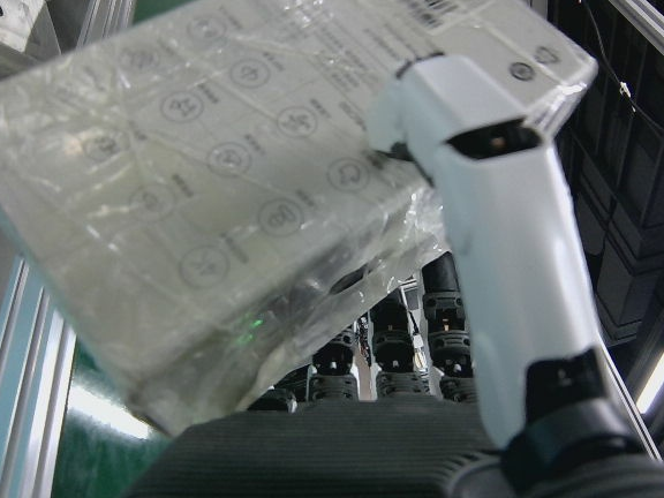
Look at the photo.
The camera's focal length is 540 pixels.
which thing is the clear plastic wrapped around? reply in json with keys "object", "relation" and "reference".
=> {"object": "clear plastic", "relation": "around", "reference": "pale box with printed round icons"}
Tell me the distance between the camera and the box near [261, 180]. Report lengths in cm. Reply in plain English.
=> The box near [261, 180] sits 11.5 cm from the camera.
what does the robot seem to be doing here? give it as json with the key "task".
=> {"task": "handling a plastic-wrapped package with a robotic hand"}
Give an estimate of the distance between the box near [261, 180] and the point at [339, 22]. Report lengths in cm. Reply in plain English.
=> The distance from the box near [261, 180] to the point at [339, 22] is 5.9 cm.
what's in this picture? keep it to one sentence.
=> a close-up from a robot's wrist shows a black and white robotic hand with a pale package in wrinkled clear plastic, above a shiny green surface with metal rails and dark crates around it.
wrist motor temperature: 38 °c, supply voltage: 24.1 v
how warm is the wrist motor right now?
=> the wrist motor is at 38 °c.
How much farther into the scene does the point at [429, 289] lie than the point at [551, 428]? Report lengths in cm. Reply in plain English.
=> In this image, the point at [429, 289] is behind the point at [551, 428] by roughly 13.0 cm.
